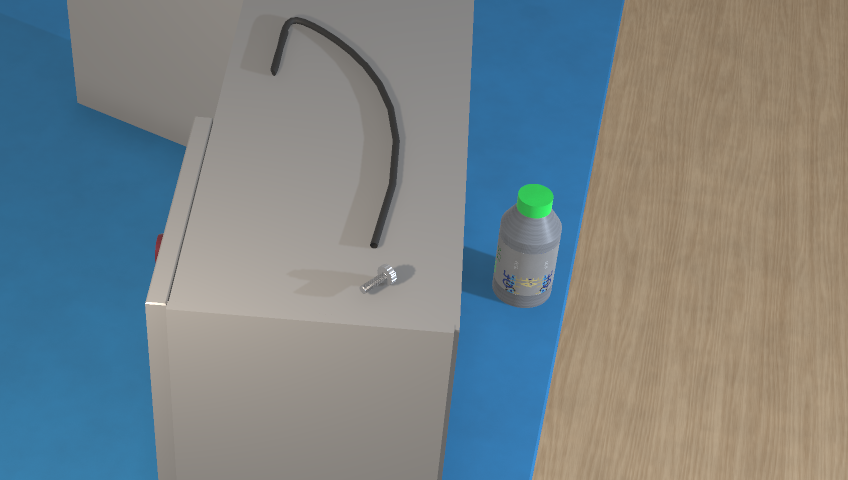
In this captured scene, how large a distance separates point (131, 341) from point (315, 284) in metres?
0.317

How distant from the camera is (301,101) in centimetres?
117.3

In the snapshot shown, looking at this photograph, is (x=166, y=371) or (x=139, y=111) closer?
(x=166, y=371)

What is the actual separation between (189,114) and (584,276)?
1276 mm

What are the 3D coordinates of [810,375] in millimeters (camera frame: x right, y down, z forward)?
(624, 219, 2470)

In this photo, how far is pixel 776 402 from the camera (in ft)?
7.940

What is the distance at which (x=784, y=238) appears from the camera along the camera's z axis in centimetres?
271.7

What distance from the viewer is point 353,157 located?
1127mm

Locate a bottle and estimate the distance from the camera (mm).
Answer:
(527, 249), 1299 mm

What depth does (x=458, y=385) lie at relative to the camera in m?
1.272

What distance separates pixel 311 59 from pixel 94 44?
12.96 inches

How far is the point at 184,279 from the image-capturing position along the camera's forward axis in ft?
3.344

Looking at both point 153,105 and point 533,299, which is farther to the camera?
point 153,105

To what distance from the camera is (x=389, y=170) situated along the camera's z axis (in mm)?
1118

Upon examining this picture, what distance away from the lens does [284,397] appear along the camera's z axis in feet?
3.439

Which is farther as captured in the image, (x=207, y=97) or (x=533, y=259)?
(x=207, y=97)

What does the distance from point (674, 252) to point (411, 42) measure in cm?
150.7

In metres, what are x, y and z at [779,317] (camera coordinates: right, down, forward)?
(0.597, 0.130, 2.565)
